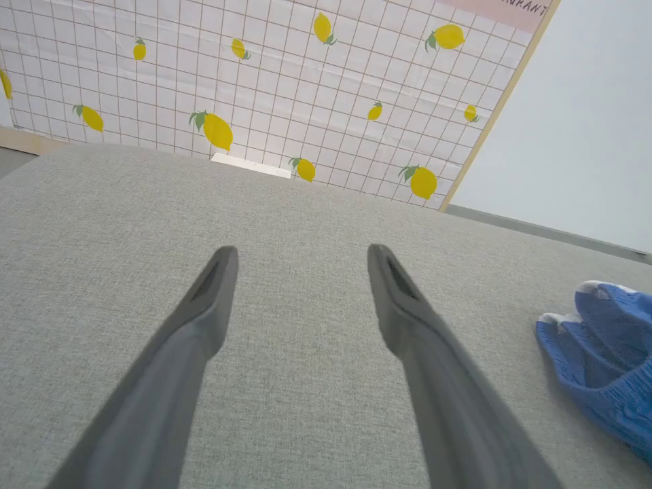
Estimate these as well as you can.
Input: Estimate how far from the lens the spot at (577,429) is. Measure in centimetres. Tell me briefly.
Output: The estimated depth of the spot at (577,429) from the camera is 23.3 centimetres.
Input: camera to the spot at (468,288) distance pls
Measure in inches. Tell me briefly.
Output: The camera is separated from the spot at (468,288) by 12.6 inches.
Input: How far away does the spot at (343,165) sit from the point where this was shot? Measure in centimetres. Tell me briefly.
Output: The spot at (343,165) lies at roughly 92.3 centimetres from the camera.
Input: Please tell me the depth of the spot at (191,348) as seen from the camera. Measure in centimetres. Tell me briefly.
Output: The range from the camera to the spot at (191,348) is 7.5 centimetres.
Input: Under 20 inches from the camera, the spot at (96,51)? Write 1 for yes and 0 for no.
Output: 0
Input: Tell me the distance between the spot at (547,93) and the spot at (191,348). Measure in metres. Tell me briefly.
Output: The 3D distance between the spot at (547,93) and the spot at (191,348) comes to 1.246 metres.
